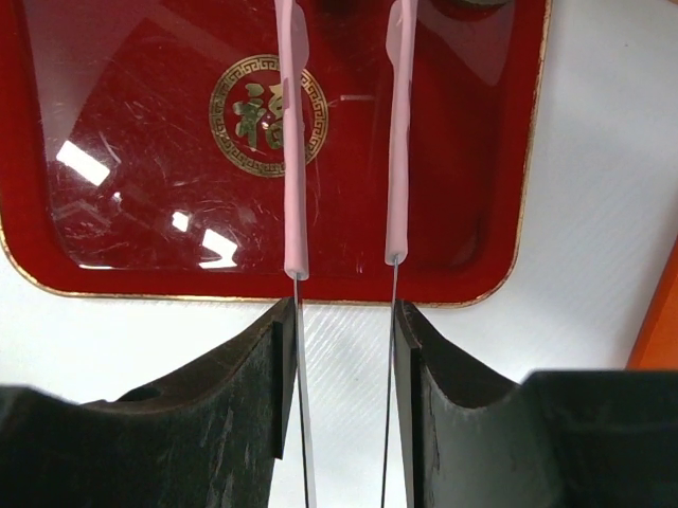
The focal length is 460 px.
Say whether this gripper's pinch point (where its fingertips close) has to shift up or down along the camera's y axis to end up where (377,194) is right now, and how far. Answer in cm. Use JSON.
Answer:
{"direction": "up", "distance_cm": 4.7}

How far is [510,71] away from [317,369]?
18.1cm

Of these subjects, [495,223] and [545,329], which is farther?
[545,329]

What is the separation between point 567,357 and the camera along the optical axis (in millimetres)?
252

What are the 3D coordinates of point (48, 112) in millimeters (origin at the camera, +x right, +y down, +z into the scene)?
(-134, -65, 218)

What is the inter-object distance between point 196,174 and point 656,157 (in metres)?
0.228

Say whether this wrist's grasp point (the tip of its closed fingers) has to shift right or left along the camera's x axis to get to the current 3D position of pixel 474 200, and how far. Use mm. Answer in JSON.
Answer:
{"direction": "right", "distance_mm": 65}

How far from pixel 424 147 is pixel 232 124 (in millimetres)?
91

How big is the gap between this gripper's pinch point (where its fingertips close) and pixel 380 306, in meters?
0.098

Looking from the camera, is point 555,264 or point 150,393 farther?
point 555,264

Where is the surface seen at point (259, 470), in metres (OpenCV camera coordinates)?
(-0.016, 0.042, 0.091)

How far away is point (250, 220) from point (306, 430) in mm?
127

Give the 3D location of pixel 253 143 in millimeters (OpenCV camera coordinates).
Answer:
(-40, -52, 220)

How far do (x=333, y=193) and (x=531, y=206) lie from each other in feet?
0.330

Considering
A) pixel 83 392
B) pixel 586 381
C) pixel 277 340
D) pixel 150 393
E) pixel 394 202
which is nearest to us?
pixel 586 381

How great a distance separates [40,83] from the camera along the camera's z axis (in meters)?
0.214

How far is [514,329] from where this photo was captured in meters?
0.248

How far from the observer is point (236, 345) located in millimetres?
104

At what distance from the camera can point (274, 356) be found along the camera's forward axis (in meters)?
0.107

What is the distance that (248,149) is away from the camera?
8.69 inches

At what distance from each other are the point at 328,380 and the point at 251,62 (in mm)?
168

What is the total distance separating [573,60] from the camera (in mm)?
208

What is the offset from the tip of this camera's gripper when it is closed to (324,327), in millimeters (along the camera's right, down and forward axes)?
(-10, 22, 99)

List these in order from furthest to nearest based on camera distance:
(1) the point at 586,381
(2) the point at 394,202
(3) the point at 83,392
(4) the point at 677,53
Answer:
(3) the point at 83,392 → (4) the point at 677,53 → (2) the point at 394,202 → (1) the point at 586,381

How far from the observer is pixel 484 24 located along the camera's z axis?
202 mm

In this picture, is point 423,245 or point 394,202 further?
point 423,245

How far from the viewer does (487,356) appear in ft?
0.829
